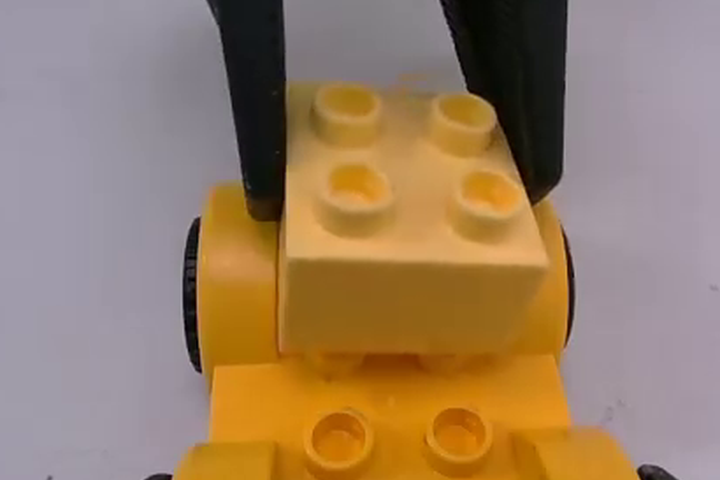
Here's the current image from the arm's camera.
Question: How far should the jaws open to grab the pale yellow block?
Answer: 3.2 centimeters.

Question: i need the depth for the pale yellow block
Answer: 8.4 centimeters.

